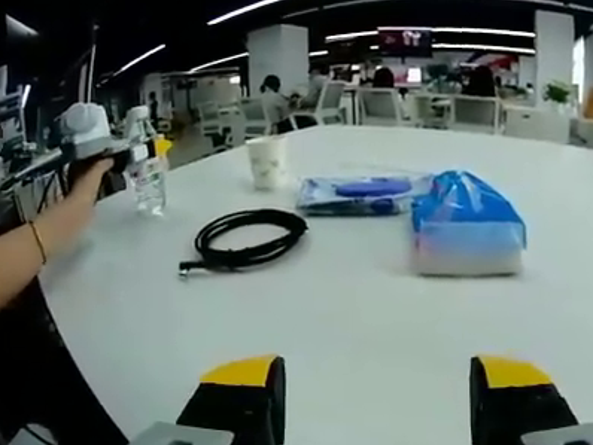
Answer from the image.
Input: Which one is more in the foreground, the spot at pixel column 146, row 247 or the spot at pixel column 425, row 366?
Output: The spot at pixel column 425, row 366.
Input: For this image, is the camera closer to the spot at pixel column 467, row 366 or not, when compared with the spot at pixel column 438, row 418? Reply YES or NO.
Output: NO.
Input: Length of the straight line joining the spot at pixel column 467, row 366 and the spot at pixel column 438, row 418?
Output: About 4.6 centimetres.
